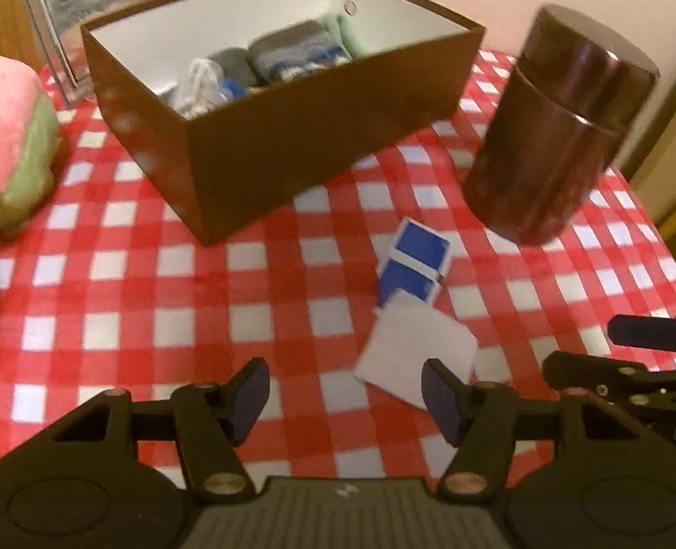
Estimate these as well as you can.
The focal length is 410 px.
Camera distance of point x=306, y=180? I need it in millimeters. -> Roughly 325 millimeters.
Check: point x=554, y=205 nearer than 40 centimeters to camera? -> Yes.
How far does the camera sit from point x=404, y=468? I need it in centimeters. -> Maybe 22.3 centimeters.
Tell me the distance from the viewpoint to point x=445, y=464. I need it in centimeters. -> It's about 22.6 centimeters away.
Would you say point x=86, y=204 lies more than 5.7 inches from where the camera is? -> Yes.
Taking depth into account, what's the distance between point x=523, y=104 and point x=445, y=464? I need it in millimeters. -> Straight line: 253 millimeters.
